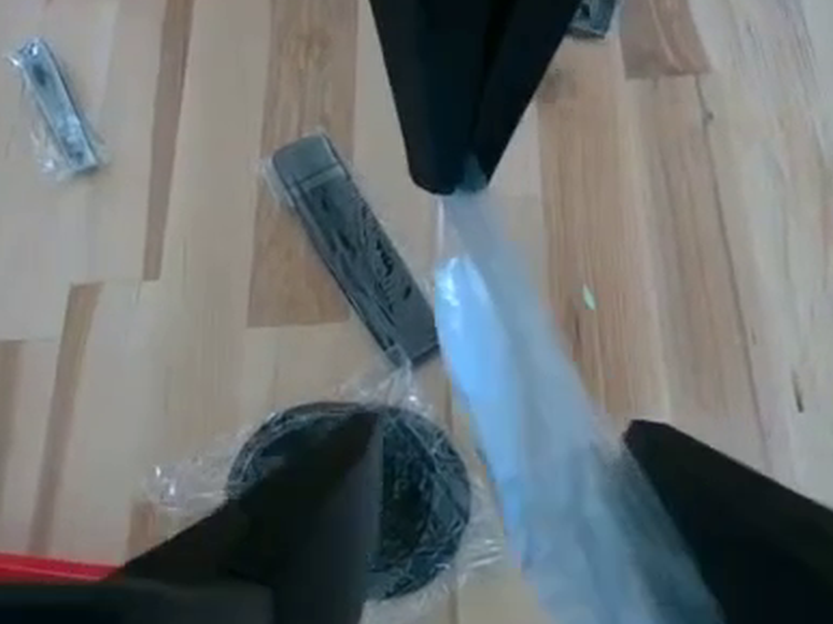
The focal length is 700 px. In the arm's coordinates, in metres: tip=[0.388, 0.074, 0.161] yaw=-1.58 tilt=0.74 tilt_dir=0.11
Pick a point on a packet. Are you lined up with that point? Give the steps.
Packet: at (502, 384)
Going straight down, the gripper lands at: (504, 440)
Gap right in the picture ≈ 0.000 m
Gap up in the picture ≈ 0.006 m
Picture right, in the arm's axes = (cos(yaw), sin(yaw)) = (cos(-1.58), sin(-1.58)) = (-0.009, -1.000)
Picture up, in the arm's axes = (-sin(yaw), cos(yaw)) = (1.000, -0.009)
Move = gap right × picture right + gap up × picture up = 0.000 × (-0.009, -1.000) + 0.006 × (1.000, -0.009) = (0.006, 0.000) m
Target = tip + move = (0.388, 0.074) + (0.006, 0.000) = (0.394, 0.074) m
Length of the move = √(0.006² + 0.000²) = 0.006 m
Lined up (within 0.02 m)? 0.006 < 0.02, so yes
